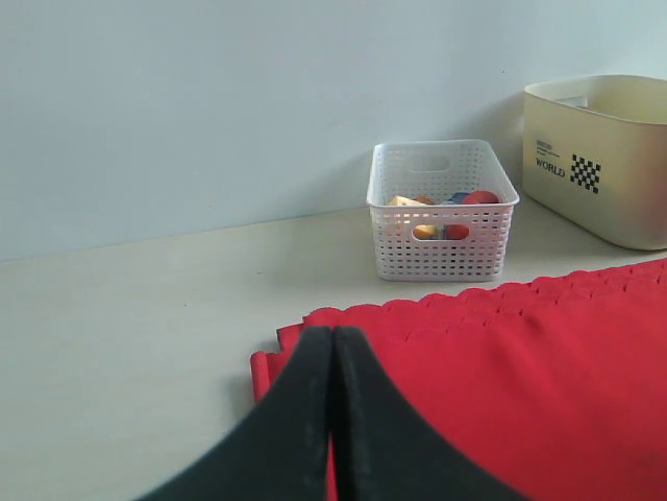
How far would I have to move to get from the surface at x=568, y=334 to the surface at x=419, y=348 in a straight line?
11.4 cm
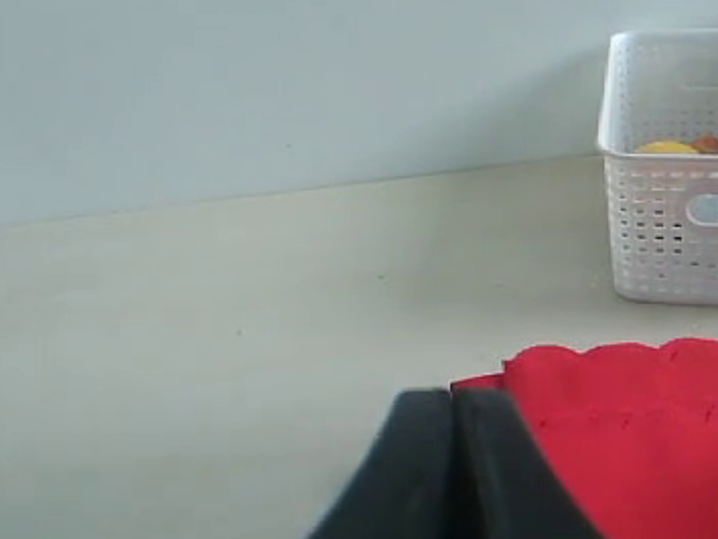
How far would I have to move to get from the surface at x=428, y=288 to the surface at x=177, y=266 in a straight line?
16.5 cm
